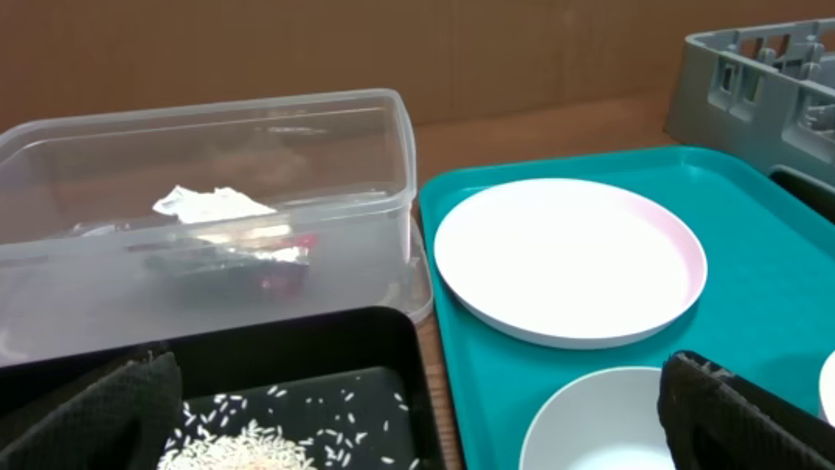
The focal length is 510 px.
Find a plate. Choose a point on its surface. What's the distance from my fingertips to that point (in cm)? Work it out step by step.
Where the fingertips would meet: pixel (417, 370), depth ≈ 9.5 cm
Plate: pixel (570, 261), depth ≈ 37.2 cm
Ahead = object depth - fingertip depth = 37.2 - 9.5 = 27.7 cm
Right of the fingertips ≈ 11.0 cm
Down from the fingertips ≈ 1.7 cm
Total distance = sqrt(ahead^2 + right^2 + down^2) = sqrt(27.7^2 + 11.0^2 + 1.7^2) = 29.9 cm
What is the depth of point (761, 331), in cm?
30.9
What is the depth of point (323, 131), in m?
0.437
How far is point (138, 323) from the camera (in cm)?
30.4
